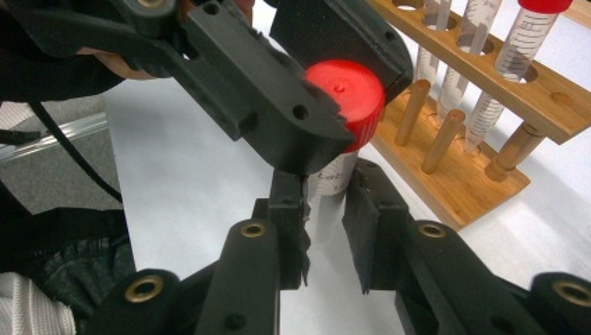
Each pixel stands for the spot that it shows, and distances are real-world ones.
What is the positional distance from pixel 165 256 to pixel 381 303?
0.474ft

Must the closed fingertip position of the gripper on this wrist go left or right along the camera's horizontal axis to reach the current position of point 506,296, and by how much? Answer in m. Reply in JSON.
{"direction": "right", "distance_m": 0.027}

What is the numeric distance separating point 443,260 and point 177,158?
0.767ft

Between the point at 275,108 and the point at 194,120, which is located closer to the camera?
the point at 275,108

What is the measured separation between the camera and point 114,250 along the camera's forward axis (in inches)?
11.28

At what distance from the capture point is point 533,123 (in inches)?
6.25

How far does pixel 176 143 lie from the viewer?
0.865 ft

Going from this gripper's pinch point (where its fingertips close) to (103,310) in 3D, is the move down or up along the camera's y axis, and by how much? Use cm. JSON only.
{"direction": "down", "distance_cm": 1.8}

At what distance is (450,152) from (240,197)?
16.3 centimetres

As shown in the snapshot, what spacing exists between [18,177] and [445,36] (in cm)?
135.6

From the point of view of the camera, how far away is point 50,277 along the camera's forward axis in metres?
0.26

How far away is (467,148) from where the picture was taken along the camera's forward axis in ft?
0.74

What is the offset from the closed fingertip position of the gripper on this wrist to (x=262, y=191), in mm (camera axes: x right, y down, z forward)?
(-34, 12, 120)

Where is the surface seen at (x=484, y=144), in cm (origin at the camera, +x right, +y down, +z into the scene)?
(14.5, -1.7, 23.0)

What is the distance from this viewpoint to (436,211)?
0.21 m

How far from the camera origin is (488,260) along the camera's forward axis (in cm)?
19.7

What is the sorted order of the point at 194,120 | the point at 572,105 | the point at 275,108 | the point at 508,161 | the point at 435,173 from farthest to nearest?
the point at 194,120, the point at 435,173, the point at 508,161, the point at 572,105, the point at 275,108

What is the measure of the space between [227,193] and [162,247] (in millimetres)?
59

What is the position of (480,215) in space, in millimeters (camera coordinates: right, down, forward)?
(124, 33, 202)

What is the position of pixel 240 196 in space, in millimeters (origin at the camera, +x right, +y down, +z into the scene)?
(-42, 22, 231)

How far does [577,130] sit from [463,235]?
0.299 feet

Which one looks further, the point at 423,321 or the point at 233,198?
the point at 233,198

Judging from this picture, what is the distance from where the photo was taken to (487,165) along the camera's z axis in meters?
0.22

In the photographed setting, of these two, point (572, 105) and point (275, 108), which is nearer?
point (275, 108)

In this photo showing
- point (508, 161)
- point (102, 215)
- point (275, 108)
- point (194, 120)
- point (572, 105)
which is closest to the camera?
point (275, 108)

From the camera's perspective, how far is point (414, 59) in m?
0.32

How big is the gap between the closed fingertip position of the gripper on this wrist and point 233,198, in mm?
131
